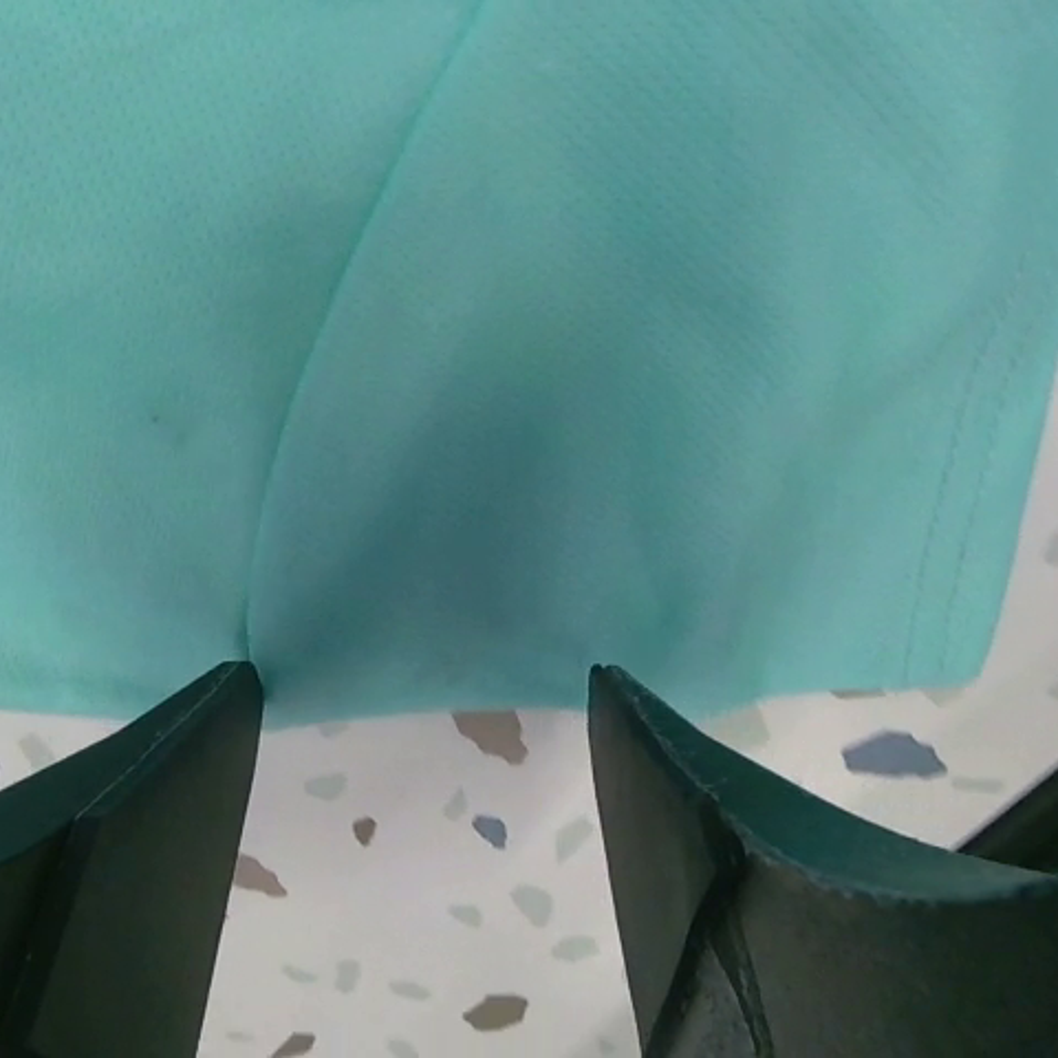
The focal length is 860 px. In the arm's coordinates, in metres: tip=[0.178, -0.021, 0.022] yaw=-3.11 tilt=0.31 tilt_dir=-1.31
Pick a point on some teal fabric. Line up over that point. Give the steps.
Teal fabric: at (413, 353)
Where the gripper would land: (427, 637)
Offset right in the image ≈ -0.001 m
Offset up in the image ≈ 0.054 m
Image right, in the arm's axes = (cos(yaw), sin(yaw)) = (cos(-3.11), sin(-3.11)) = (-1.000, -0.032)
Image up, in the arm's axes = (-sin(yaw), cos(yaw)) = (0.032, -1.000)
Move = offset right × image right + offset up × image up = -0.001 × (-1.000, -0.032) + 0.054 × (0.032, -1.000) = (0.003, -0.054) m
Goal = tip + move = (0.178, -0.021) + (0.003, -0.054) = (0.181, -0.075) m
Distance to move = √(0.003² + (-0.054)²) = 0.054 m
Lined up before moving (within 0.02 m)? 0.054 ≥ 0.02, so no
